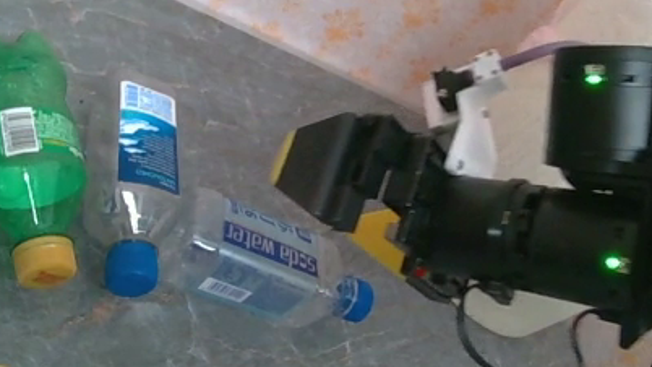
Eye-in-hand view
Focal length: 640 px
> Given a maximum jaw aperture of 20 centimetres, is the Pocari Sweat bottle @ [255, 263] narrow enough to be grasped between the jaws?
Yes.
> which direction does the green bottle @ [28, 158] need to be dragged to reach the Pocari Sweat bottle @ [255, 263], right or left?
Right.
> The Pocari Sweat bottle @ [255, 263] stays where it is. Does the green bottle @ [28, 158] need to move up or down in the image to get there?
Down.
